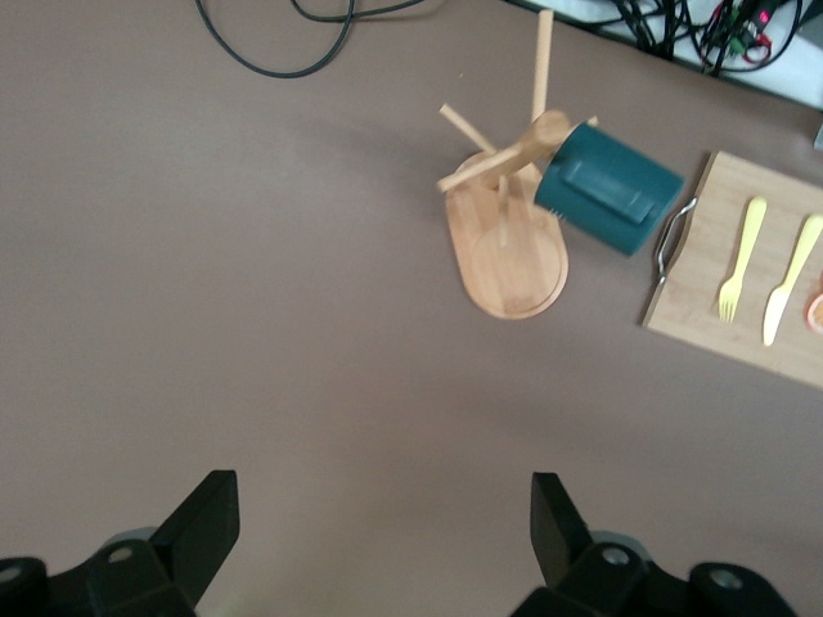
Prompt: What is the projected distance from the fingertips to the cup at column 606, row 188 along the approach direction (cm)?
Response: About 21.5 centimeters.

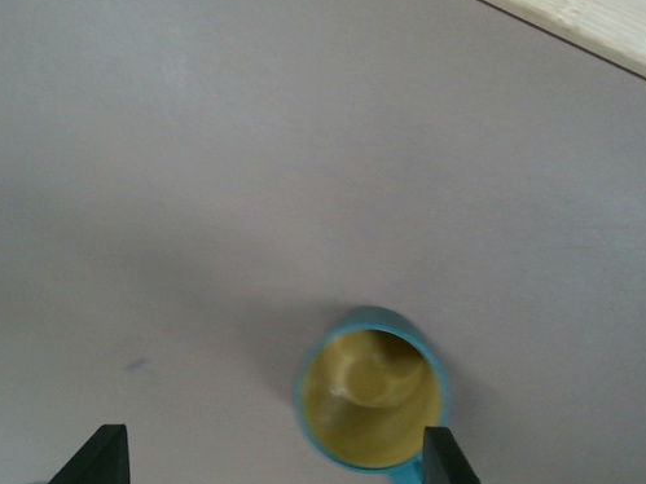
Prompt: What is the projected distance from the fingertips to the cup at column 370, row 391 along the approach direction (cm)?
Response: About 19.2 centimeters.

